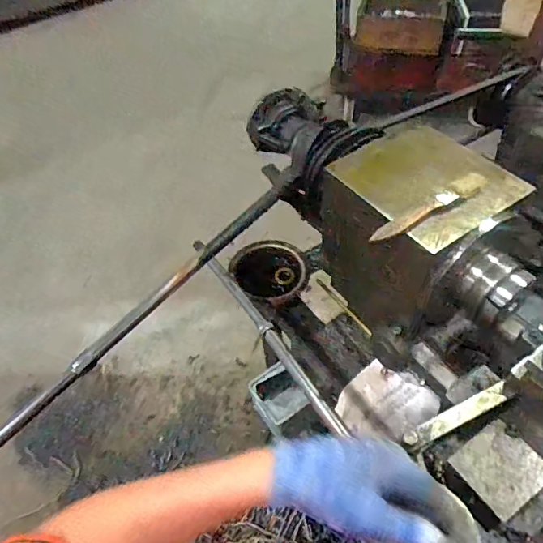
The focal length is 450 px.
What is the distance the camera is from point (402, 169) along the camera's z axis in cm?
50.7

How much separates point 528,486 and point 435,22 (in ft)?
7.118

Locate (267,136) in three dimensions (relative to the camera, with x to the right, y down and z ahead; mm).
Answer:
(-7, -204, 682)

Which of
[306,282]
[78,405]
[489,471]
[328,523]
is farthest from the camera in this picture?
[78,405]

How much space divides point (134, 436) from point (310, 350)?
881 millimetres

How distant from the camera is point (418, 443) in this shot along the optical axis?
0.442m

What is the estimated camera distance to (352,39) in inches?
87.37

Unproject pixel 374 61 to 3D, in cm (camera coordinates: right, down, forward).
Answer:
(50.6, -103.9, 222.9)

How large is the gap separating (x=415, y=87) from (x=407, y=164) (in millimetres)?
1958

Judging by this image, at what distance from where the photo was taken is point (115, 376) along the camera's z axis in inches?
58.24

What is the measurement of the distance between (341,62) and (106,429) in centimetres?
196.2

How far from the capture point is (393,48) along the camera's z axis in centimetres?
218.8

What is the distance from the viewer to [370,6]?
7.000 ft

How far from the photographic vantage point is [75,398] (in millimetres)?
1426

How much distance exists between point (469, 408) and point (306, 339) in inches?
12.29

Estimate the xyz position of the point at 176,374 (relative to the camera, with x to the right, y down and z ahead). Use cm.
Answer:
(-32.9, 35.7, 155.8)

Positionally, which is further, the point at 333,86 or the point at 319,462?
the point at 333,86

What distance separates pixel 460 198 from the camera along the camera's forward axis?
1.549 ft

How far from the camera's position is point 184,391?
4.881ft

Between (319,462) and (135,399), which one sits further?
(135,399)

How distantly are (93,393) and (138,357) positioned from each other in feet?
0.585

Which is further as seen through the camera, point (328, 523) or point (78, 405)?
point (78, 405)

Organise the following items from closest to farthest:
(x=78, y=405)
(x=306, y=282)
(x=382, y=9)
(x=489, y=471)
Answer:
1. (x=489, y=471)
2. (x=306, y=282)
3. (x=78, y=405)
4. (x=382, y=9)
